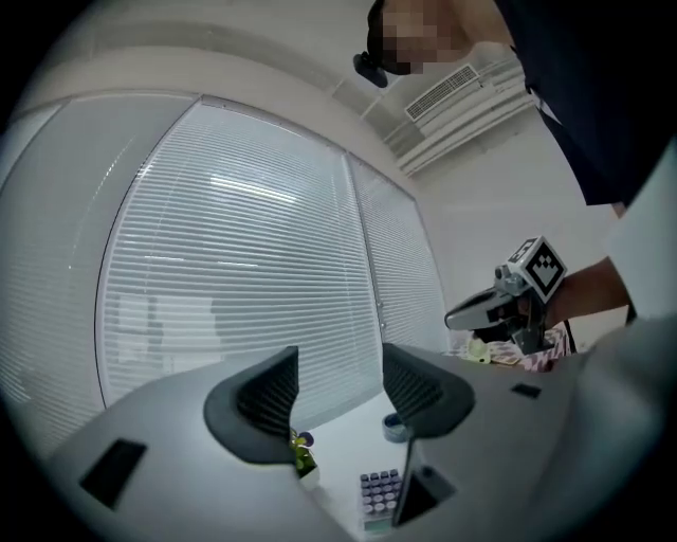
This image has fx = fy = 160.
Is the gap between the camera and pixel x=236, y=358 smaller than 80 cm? Yes
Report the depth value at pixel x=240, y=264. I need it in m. Depth: 0.419 m.
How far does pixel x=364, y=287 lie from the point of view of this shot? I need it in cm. Somewhere near 73.4 cm.
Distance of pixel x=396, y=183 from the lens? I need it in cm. Close to 127.5 cm.
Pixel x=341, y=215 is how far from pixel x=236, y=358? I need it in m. Approximately 0.706 m.
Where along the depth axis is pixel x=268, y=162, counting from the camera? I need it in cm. Pixel x=268, y=162 sits about 55.7 cm away.
